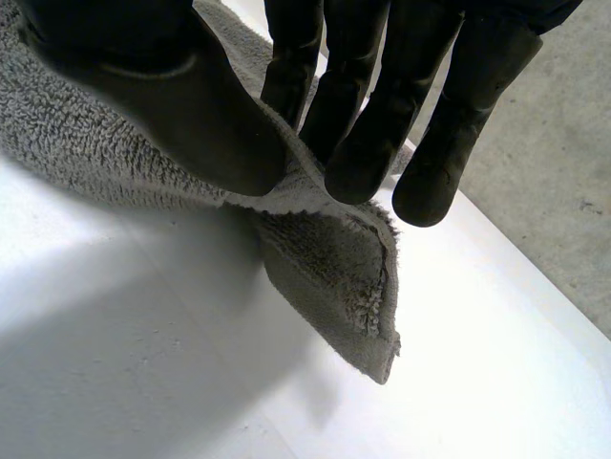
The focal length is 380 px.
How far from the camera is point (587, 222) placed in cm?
52.3

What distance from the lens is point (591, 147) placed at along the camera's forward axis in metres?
0.502

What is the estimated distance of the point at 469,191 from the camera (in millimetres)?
595

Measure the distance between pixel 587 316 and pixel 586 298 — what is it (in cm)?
2.7

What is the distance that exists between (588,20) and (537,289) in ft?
1.143

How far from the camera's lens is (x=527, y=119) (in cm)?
53.2

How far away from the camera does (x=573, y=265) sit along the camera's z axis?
1.783 ft

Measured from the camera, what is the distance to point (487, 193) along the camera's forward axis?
58.1 cm

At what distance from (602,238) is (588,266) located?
4.4 cm

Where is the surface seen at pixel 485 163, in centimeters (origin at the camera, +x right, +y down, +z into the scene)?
(28.1, -9.5, 57.3)

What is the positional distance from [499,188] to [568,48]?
0.201 metres

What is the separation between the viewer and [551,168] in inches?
20.88

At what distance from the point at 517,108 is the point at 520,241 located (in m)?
0.197

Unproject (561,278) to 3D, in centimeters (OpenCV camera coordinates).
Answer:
(38.7, 7.8, 55.5)

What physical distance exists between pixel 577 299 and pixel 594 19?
0.380m

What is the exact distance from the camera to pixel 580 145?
507 millimetres

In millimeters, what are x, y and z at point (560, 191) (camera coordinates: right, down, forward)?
(369, -49, 531)

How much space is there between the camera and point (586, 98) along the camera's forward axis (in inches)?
19.41
